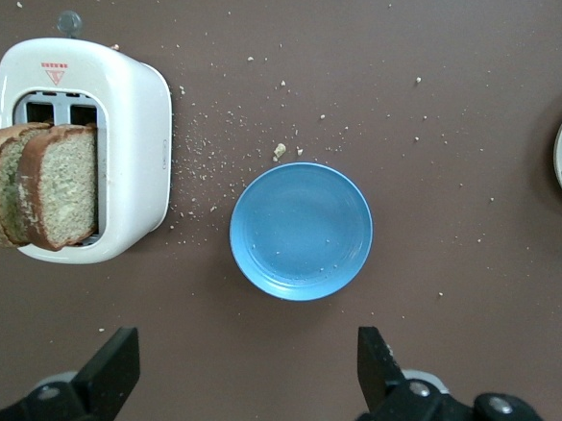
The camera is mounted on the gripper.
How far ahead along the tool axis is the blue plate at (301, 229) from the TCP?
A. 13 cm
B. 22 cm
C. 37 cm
C. 37 cm
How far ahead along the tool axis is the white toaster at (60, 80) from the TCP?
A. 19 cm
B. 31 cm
A. 19 cm
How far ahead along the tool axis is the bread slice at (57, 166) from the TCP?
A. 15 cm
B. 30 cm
A. 15 cm
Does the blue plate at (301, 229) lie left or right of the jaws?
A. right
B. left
A. right
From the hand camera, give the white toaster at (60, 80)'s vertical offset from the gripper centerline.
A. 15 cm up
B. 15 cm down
A. 15 cm up
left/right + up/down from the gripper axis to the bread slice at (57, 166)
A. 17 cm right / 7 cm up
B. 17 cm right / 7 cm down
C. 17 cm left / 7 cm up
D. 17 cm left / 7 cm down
C. 17 cm left / 7 cm up
